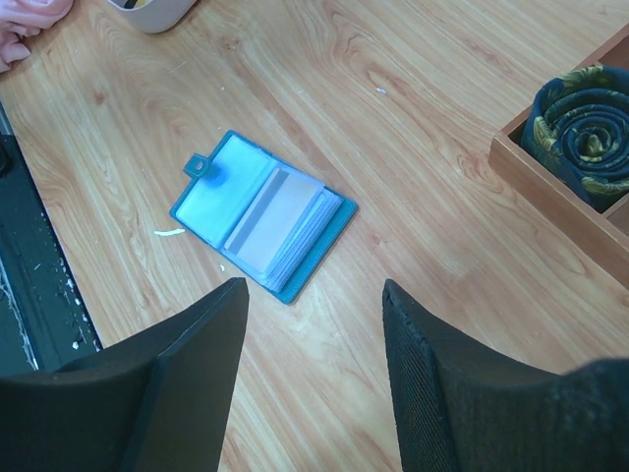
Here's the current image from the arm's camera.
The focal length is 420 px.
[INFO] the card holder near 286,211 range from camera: 36.0 cm
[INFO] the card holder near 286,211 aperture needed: 9.8 cm
